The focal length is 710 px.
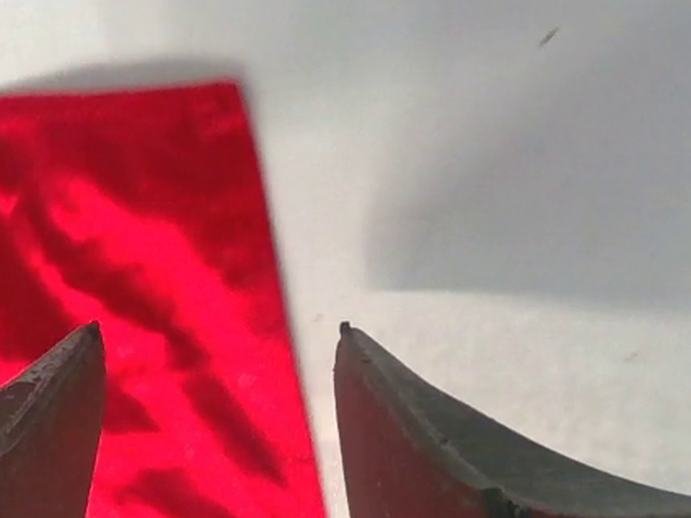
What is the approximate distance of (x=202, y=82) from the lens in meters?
0.159

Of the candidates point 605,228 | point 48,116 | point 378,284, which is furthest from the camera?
point 48,116

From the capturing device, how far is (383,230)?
0.155m

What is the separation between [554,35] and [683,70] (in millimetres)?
21

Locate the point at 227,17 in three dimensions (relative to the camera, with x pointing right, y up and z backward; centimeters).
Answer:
(-2.6, 5.3, -15.1)

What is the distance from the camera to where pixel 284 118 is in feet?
0.506

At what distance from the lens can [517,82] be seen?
133 millimetres

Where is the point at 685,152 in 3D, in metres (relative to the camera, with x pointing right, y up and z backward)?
(0.055, 0.018, -0.127)

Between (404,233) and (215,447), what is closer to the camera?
(404,233)

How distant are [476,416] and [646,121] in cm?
6.1

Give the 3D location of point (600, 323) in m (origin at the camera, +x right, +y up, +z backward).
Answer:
(0.048, -0.012, -0.144)

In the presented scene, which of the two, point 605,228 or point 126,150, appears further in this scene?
point 126,150

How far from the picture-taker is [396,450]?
99mm

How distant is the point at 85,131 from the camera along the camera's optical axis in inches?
7.05

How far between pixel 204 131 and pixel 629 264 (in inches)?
3.69

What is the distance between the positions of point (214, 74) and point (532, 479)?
11.4 centimetres

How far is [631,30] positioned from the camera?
123 mm

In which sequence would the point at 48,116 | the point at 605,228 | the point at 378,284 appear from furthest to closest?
1. the point at 48,116
2. the point at 378,284
3. the point at 605,228

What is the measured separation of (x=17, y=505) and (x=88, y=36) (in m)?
0.125

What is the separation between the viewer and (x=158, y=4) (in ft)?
0.511

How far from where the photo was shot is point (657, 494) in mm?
74

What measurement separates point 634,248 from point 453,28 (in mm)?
51

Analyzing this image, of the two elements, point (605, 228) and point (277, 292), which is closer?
point (605, 228)
